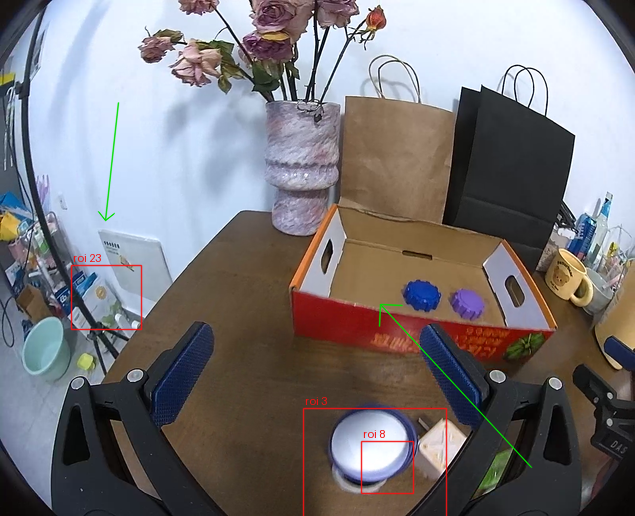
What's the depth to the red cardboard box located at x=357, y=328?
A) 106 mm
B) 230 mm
B
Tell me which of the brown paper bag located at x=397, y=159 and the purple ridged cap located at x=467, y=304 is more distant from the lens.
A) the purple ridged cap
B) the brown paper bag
B
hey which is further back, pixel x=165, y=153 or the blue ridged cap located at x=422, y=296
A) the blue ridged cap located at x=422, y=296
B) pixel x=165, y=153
B
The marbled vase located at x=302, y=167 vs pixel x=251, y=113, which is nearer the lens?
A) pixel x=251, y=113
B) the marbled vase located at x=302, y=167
B
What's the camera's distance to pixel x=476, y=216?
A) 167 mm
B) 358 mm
B
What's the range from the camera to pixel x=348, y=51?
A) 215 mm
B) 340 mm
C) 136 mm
B
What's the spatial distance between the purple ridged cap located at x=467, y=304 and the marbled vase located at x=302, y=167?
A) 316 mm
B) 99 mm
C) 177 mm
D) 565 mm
A
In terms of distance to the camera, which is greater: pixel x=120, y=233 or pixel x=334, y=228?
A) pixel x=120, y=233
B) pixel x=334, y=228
A
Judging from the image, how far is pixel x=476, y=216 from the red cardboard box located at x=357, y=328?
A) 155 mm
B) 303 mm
B
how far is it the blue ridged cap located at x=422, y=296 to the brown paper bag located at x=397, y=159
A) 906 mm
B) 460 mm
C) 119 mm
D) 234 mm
D
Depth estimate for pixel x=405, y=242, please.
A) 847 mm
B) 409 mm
B
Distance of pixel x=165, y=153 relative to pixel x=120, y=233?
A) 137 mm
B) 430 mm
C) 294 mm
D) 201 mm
B
